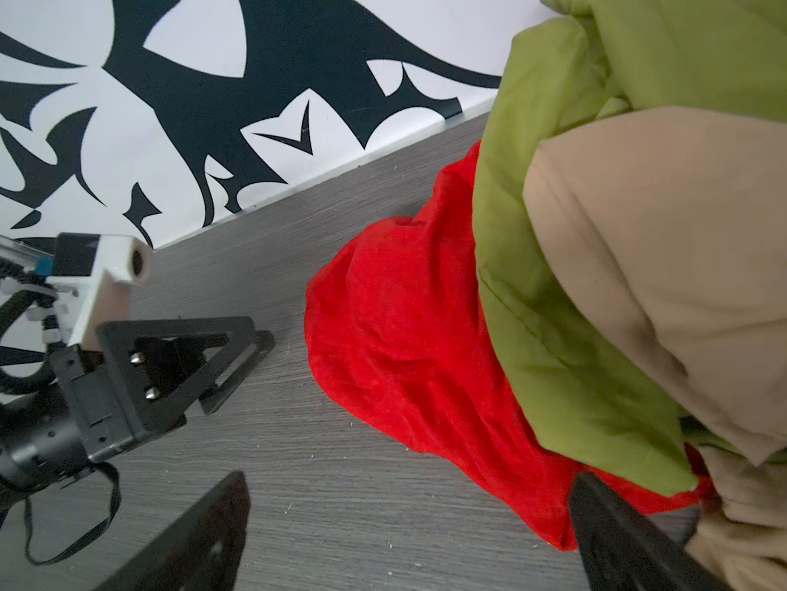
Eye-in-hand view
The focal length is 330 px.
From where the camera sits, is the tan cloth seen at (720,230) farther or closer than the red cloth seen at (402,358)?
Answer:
closer
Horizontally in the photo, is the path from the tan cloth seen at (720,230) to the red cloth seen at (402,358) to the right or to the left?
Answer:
left
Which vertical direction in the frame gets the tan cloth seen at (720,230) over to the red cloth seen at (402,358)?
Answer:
down
